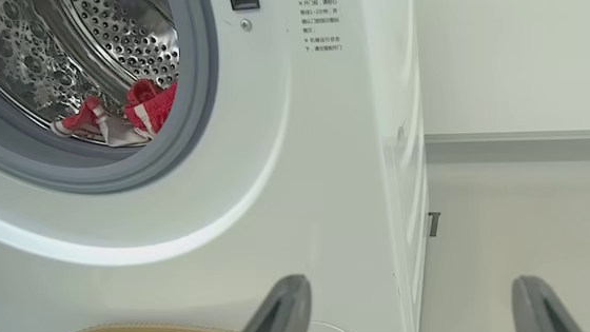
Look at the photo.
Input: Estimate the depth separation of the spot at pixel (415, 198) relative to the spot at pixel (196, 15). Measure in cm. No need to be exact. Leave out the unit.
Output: 24
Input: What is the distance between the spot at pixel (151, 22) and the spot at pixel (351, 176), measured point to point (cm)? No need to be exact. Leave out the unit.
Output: 50
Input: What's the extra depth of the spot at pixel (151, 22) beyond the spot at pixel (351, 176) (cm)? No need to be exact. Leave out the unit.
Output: 38
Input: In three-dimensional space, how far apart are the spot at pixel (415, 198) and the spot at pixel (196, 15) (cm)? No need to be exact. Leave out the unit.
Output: 36
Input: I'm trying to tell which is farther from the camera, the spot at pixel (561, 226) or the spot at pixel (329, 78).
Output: spot at pixel (561, 226)
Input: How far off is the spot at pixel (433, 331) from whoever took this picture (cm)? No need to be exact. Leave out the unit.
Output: 67
